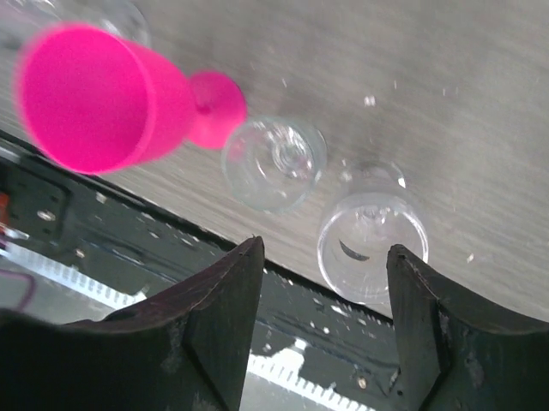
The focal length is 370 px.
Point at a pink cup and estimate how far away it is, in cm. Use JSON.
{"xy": [112, 106], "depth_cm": 26.1}
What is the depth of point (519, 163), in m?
0.347
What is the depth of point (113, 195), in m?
0.406
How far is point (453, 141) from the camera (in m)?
0.349
